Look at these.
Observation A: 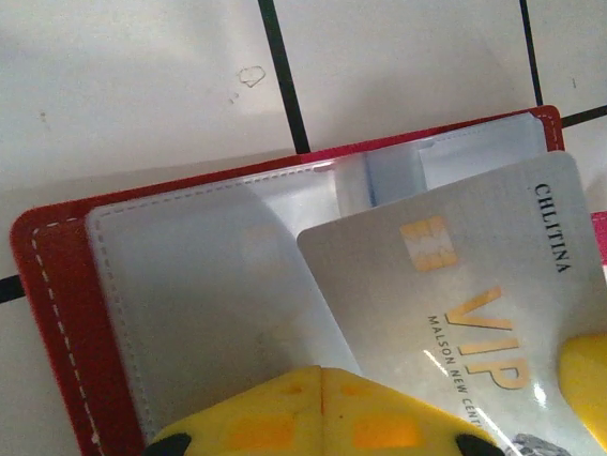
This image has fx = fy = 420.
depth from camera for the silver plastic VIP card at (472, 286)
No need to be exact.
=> 3 in.
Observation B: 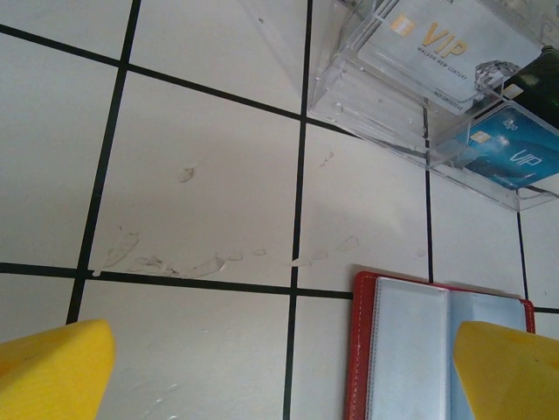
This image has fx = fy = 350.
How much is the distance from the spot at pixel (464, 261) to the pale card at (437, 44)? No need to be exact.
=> 6 in.
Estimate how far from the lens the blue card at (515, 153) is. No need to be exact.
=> 9 in.
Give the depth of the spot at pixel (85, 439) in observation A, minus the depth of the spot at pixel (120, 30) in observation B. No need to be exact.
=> -4 in.
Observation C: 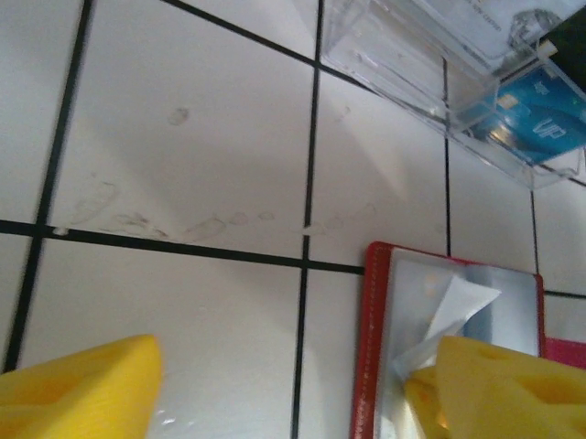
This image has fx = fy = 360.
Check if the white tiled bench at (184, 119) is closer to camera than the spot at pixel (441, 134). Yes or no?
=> Yes.
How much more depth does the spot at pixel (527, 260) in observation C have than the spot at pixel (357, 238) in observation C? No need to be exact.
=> 3 in.
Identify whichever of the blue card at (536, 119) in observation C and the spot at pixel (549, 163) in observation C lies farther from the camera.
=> The spot at pixel (549, 163) in observation C.
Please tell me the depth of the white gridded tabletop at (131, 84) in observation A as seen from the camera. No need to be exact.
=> 3 in.
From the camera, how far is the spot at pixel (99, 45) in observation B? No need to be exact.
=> 6 in.
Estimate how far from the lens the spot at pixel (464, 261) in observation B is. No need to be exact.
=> 9 in.
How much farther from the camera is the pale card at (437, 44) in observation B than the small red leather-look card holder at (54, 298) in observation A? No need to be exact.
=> 4 in.
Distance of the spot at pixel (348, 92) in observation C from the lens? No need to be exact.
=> 7 in.
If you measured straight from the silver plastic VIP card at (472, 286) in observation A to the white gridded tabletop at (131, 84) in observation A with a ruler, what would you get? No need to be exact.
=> 3 in.
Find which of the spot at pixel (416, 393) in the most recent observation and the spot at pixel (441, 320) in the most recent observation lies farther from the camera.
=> The spot at pixel (441, 320) in the most recent observation.
